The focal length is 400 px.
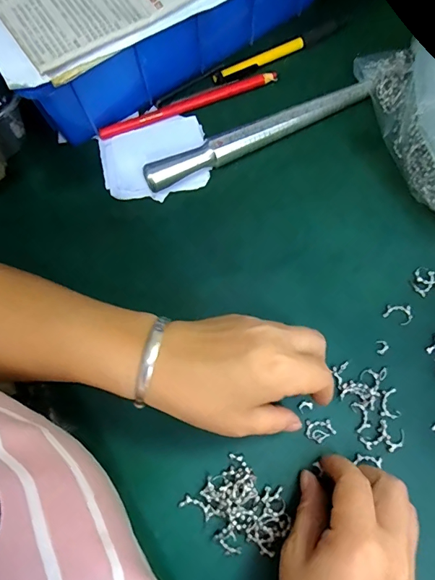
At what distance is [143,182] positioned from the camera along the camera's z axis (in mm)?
339

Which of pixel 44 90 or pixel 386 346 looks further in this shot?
pixel 386 346

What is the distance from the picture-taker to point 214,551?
27.7cm

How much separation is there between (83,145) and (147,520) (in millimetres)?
300

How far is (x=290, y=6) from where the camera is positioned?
1.175ft

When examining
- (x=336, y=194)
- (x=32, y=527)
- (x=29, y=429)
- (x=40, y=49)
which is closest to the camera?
(x=32, y=527)

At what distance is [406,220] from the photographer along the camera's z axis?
0.333 metres

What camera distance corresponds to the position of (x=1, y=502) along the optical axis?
0.155m

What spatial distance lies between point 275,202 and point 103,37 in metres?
0.170

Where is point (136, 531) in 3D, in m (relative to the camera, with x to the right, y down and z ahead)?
(-0.056, 0.168, 0.282)

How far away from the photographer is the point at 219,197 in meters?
0.341

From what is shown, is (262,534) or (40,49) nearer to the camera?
(40,49)

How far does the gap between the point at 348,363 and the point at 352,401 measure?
28 mm

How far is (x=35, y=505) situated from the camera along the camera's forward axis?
16.7 cm

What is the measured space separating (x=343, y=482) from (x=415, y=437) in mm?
85

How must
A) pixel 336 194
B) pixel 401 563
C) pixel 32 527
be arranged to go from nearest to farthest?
pixel 32 527, pixel 401 563, pixel 336 194

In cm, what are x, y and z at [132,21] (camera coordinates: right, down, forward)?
(-5.5, -17.3, 26.1)

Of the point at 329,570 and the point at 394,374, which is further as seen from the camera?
the point at 394,374

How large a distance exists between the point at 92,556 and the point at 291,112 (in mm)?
332

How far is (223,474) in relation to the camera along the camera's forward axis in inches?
11.32

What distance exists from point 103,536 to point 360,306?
0.761 ft

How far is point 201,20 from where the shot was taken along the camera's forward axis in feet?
1.057

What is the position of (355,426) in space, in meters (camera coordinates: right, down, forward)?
(0.102, 0.100, 0.297)
